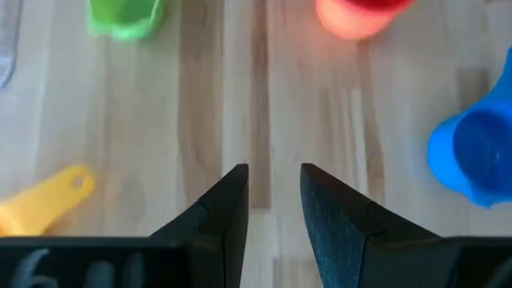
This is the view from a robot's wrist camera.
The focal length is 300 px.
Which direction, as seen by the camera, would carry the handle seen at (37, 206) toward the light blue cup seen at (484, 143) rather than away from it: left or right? Right
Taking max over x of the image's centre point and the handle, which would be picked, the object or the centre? The centre
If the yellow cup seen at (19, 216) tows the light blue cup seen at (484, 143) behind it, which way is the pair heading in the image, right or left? Left
